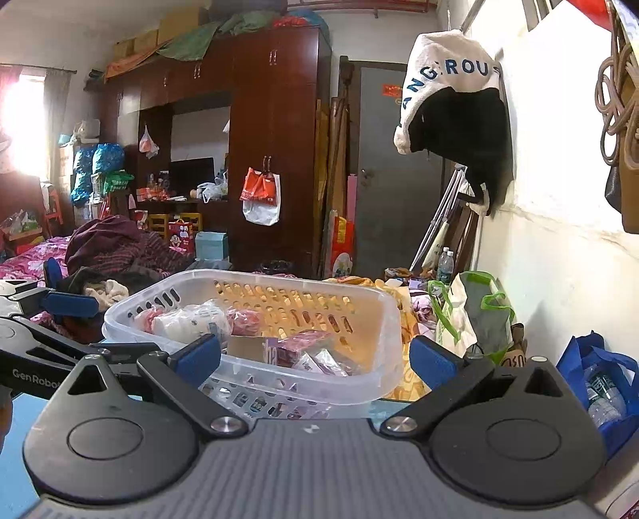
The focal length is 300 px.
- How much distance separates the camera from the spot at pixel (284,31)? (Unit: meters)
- The camera is 1.974 m from the spot at pixel (284,31).
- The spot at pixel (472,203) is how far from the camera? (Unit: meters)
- Around 1.199 m.
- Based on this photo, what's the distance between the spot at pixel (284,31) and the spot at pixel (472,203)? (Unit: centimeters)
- It comes to 214.3 cm.
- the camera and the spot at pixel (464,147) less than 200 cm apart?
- Yes.
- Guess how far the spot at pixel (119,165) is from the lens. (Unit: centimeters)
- The camera is 258.6 cm from the spot at pixel (119,165).
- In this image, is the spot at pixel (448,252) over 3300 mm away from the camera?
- No.
